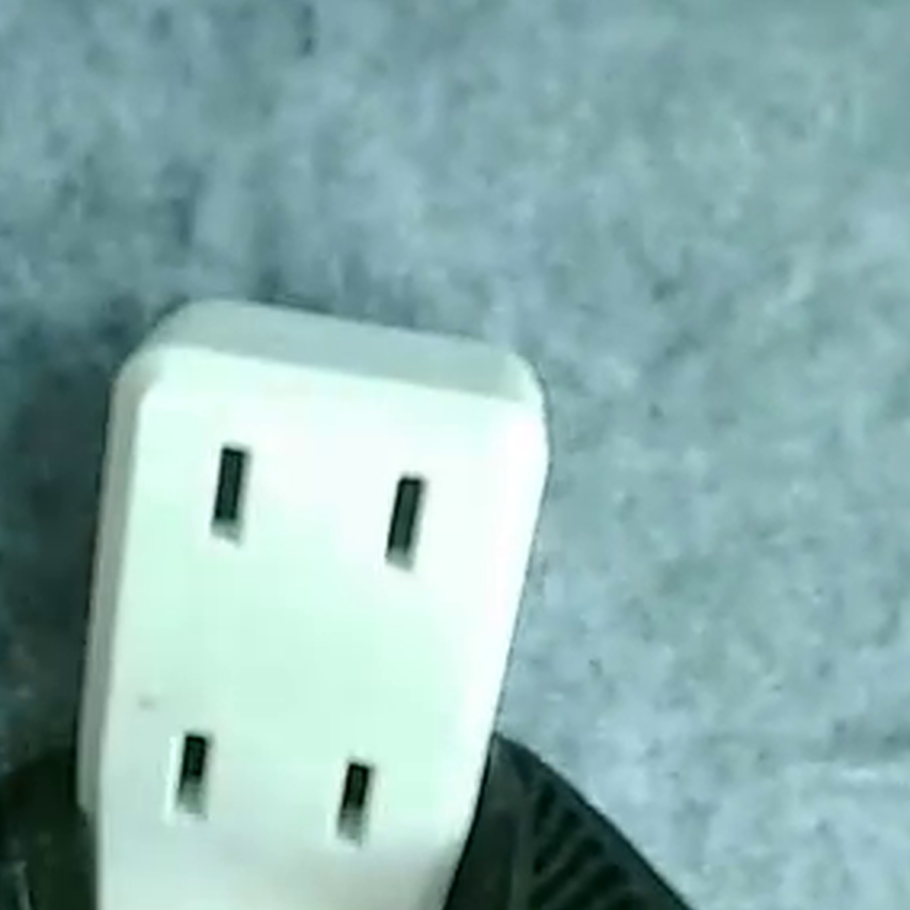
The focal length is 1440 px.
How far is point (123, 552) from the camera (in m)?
0.098
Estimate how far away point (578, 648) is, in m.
0.125
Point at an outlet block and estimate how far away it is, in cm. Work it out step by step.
Location: (309, 607)
Edges: (87, 628), (497, 698)
Span in the image = sqrt((497 - 87)^2 + (698 - 628)^2) = 416 px
Physical span ≈ 2.9 cm
Distance from the camera = focal length * physical span / span in the image = 1440 * 2.9 / 416 = 10.0 cm
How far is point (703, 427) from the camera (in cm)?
11.9
